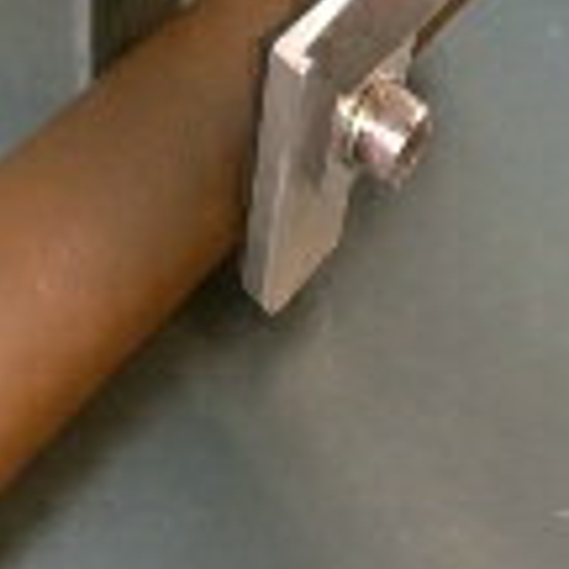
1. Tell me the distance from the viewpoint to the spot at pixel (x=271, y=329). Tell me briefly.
The scene depth at the spot at pixel (x=271, y=329) is 14.9cm.
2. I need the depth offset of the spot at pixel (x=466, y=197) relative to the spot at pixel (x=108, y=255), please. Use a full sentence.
Along the depth axis, the spot at pixel (x=466, y=197) lies beyond the spot at pixel (x=108, y=255) by 4.7cm.
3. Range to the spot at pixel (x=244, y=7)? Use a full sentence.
The camera is separated from the spot at pixel (x=244, y=7) by 15.0cm.
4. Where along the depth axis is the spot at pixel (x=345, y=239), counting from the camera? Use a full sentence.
Measured from the camera, the spot at pixel (x=345, y=239) is 16.2cm away.
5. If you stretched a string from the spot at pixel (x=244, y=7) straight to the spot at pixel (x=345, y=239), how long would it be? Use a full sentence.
The vector from the spot at pixel (x=244, y=7) to the spot at pixel (x=345, y=239) has a length of 3.8cm.
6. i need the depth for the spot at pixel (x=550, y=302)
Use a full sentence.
Along the camera's viewing axis, the spot at pixel (x=550, y=302) is 16.1cm out.
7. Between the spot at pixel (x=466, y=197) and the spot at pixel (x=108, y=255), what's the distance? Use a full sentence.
The spot at pixel (x=108, y=255) lies at a distance from the spot at pixel (x=466, y=197) of about 7.8cm.
